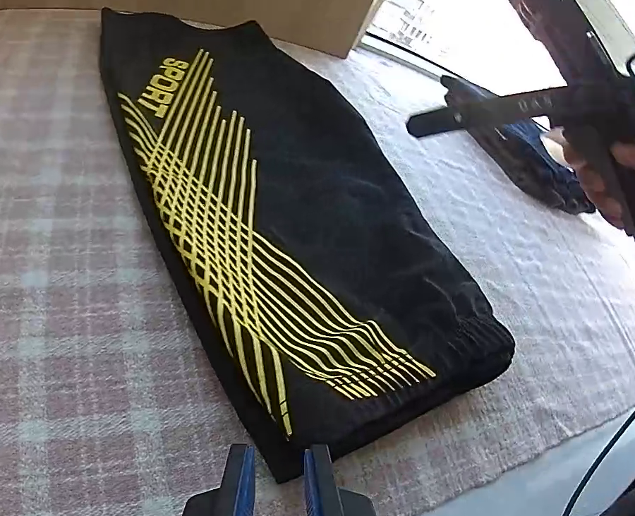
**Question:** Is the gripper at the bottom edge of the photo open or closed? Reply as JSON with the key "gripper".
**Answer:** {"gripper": "open"}

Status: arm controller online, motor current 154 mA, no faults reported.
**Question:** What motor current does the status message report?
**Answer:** The reported motor current is 154 mA.

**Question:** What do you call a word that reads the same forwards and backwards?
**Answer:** A word that reads the same in both directions is called a palindrome.

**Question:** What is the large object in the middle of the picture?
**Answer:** A folded black garment with stripes

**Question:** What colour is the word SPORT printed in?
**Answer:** Yellow

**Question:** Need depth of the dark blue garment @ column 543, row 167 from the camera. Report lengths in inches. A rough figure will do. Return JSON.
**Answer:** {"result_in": 23}

